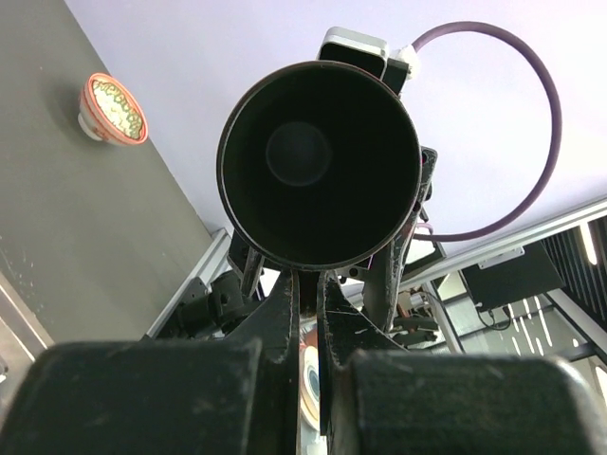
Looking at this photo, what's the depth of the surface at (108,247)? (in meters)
0.514 meters
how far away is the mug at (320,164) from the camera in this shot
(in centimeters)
17.1 centimeters
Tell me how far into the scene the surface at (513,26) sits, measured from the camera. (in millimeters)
671 millimeters
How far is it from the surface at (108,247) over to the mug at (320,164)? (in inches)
17.7 inches
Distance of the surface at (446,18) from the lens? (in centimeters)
67.2 centimeters
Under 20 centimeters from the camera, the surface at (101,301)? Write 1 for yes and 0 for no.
0
